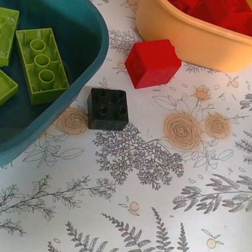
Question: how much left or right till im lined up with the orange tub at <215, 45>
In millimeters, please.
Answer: Something like 102 millimeters right.

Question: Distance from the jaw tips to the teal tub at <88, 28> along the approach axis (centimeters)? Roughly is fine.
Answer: Around 18 centimeters to go.

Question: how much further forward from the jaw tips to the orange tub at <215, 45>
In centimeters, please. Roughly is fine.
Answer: The orange tub at <215, 45> is 22 centimeters ahead.

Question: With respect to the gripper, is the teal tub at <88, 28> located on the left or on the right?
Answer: I'd say left.

